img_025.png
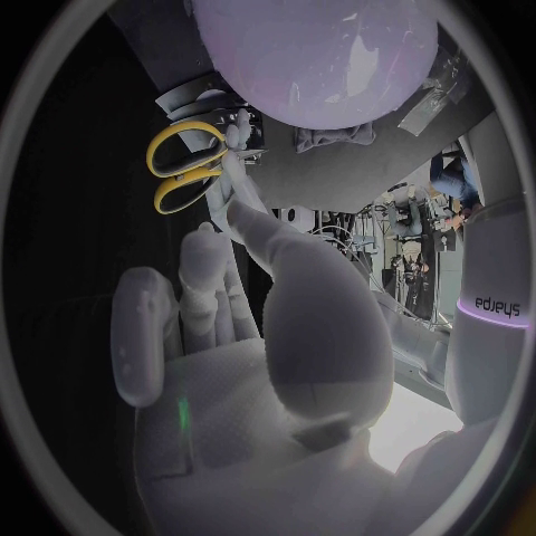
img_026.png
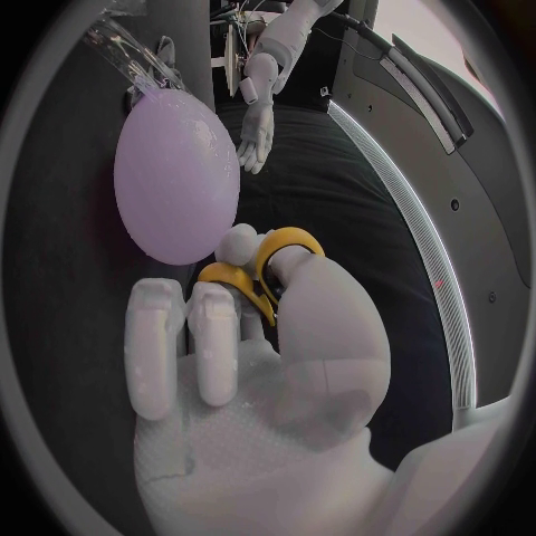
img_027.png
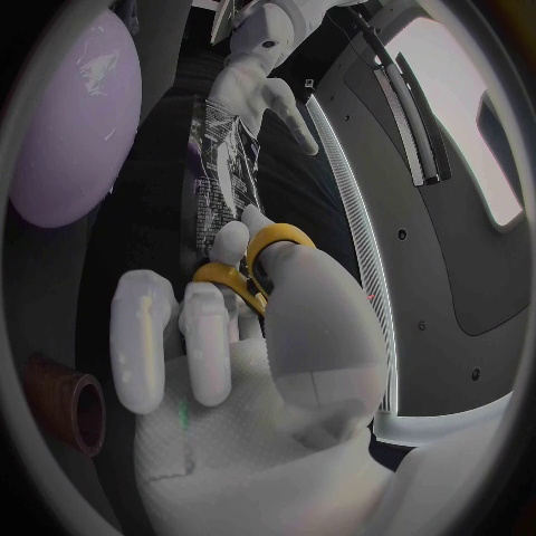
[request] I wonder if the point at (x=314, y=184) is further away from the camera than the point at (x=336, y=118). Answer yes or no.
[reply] no
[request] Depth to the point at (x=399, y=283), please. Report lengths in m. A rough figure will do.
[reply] about 0.94 meters
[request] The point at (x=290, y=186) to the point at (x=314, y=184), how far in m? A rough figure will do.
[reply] about 0.34 meters
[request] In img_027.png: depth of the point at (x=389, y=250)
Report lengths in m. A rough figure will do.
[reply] about 1.03 meters
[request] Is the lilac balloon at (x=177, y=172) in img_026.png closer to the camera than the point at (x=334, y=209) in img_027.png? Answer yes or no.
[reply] yes
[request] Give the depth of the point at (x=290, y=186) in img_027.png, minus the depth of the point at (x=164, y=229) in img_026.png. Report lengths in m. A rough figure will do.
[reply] 0.94 meters
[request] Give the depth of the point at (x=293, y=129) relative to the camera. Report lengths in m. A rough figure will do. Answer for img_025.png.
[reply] about 0.26 meters
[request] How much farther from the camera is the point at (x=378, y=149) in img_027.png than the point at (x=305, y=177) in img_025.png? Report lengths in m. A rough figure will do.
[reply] 0.66 meters
